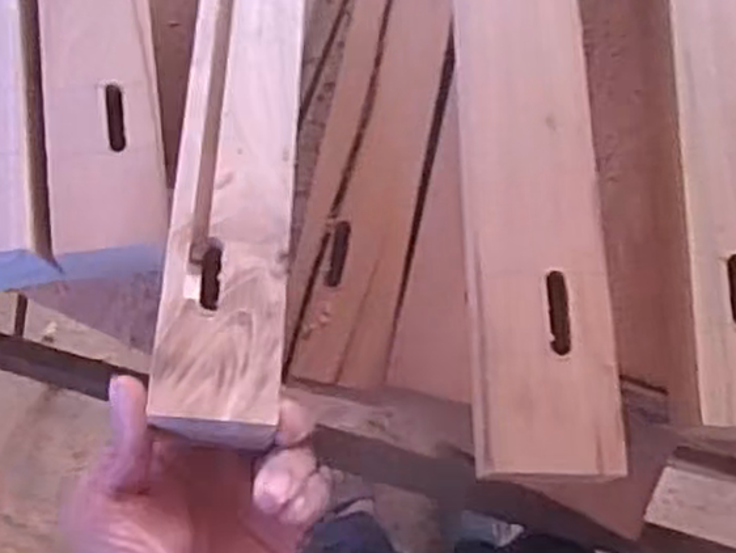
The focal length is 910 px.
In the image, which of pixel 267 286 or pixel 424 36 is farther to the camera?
pixel 424 36

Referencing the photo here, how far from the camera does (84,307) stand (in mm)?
626

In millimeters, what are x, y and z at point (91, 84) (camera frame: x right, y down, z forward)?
(-146, -101, 459)

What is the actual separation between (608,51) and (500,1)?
15.1 centimetres

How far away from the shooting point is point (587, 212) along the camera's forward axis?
1.449 feet

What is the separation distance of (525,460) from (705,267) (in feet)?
0.525

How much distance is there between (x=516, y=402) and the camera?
419 mm

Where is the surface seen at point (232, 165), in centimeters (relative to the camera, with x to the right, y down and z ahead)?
(-6.9, -5.7, 45.6)

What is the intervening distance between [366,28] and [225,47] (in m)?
0.100

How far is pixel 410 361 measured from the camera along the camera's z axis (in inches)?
19.02

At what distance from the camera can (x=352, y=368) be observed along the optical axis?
19.02 inches

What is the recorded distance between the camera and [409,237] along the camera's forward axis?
1.657ft

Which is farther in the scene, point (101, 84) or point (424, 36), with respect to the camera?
point (424, 36)

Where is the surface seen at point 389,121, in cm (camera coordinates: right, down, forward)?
(1.2, -9.0, 52.2)

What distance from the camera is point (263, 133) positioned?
1.528 feet

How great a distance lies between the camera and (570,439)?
1.358ft

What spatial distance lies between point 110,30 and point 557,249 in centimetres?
25.6

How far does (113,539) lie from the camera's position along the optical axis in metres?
0.401

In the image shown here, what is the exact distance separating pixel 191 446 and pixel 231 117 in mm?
168

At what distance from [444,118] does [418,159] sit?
2.8 centimetres
